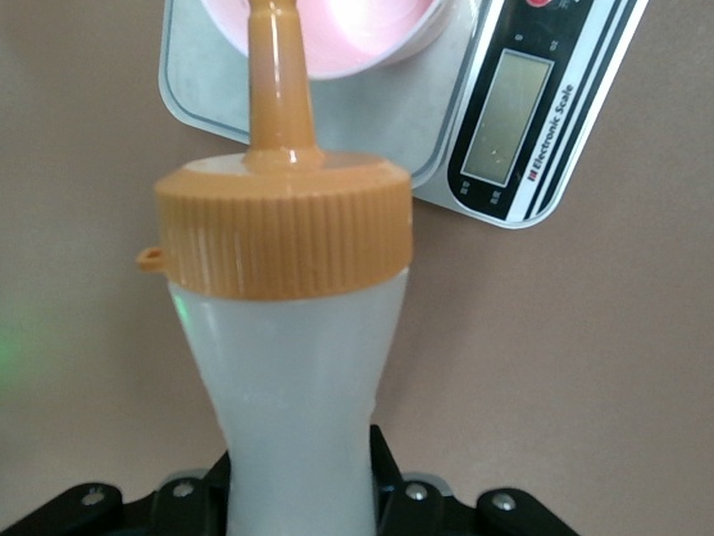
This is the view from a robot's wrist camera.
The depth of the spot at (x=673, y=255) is 0.23 m.
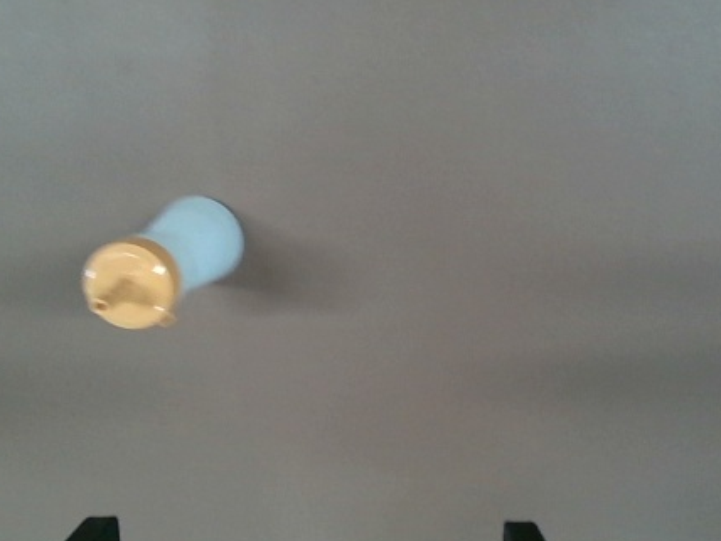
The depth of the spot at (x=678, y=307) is 0.53 m.
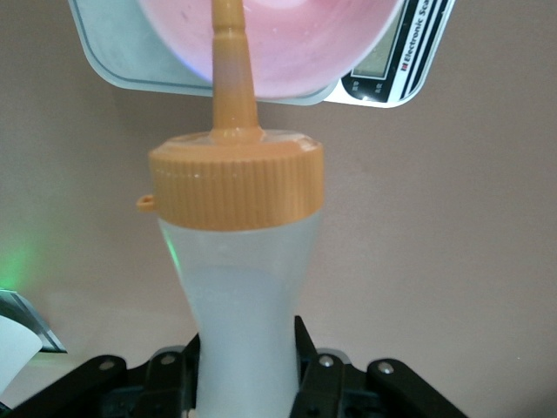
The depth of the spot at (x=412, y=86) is 0.20 m.
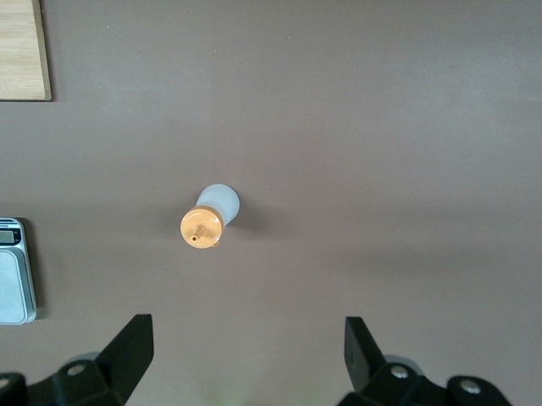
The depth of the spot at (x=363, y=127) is 0.53 m.
